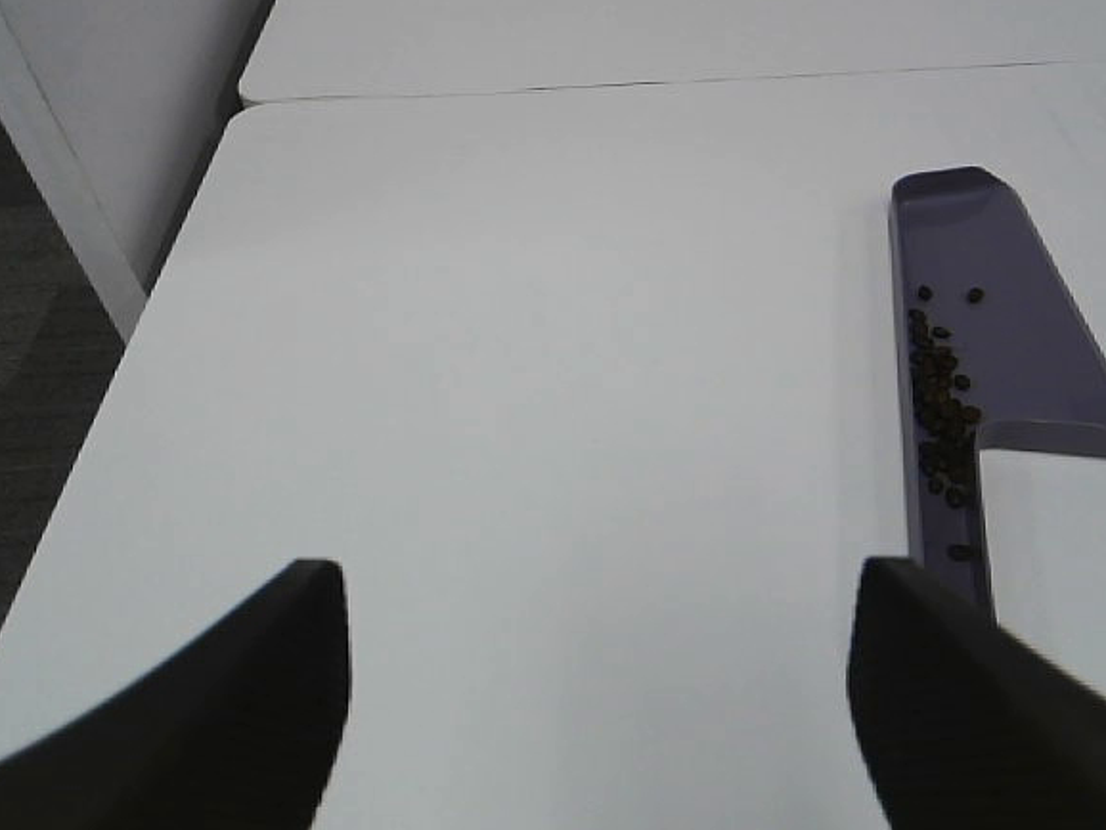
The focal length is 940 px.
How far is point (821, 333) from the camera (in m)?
0.508
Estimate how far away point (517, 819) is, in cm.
35.0
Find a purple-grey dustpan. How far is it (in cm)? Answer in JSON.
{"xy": [1013, 345], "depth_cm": 50.0}
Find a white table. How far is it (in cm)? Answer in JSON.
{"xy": [527, 345], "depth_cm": 51.0}
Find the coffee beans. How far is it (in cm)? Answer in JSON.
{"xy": [938, 408], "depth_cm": 46.9}
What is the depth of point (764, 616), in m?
0.400
